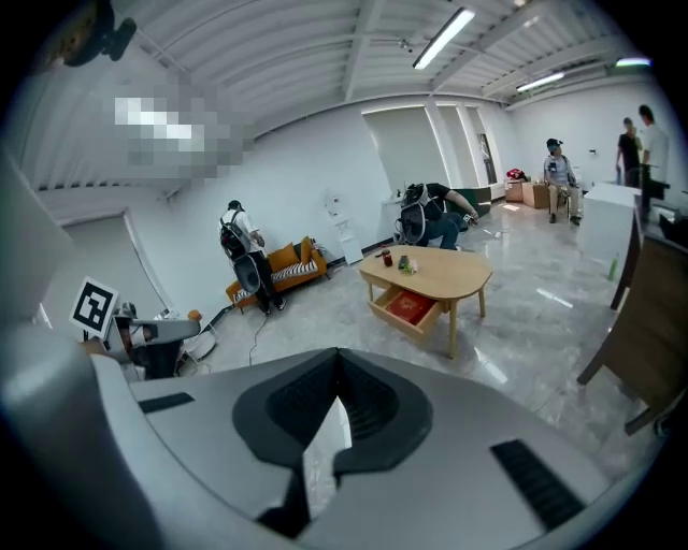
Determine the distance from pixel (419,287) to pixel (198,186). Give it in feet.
approximately 12.6 feet

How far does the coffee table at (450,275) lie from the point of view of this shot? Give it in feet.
approximately 2.6 feet

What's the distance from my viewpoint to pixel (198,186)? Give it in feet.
approximately 7.5 feet

